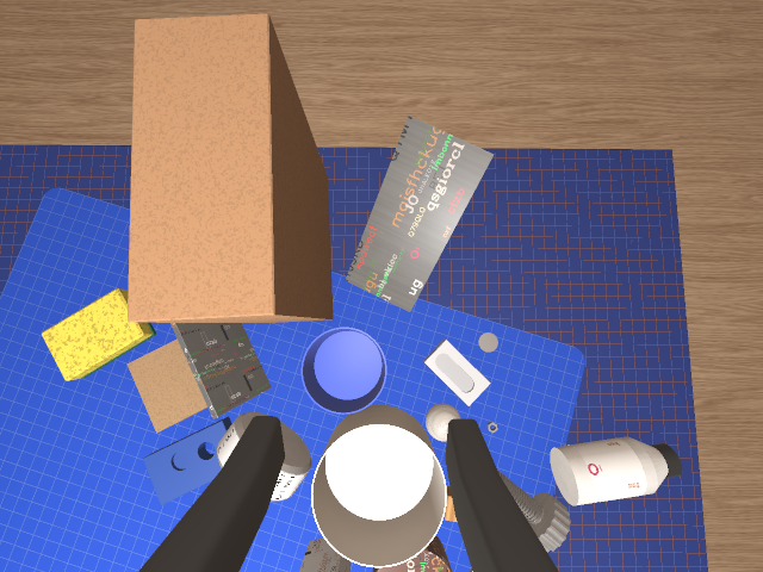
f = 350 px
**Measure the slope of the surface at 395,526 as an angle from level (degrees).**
90 deg

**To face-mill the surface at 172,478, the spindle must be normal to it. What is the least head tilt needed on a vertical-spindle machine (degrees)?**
0 deg

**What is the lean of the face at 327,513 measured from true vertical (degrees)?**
0 deg

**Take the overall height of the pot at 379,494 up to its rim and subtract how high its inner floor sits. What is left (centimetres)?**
6.9 cm

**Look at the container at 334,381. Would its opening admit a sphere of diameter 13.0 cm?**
no

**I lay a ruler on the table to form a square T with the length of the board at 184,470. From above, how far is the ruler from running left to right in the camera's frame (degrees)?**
63 deg

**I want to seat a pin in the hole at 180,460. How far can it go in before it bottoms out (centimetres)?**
0.4 cm

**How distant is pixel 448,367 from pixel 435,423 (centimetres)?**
5.9 cm

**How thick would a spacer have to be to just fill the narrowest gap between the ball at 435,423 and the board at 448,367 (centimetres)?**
1.2 cm

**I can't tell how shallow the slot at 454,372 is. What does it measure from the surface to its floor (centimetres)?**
0.4 cm

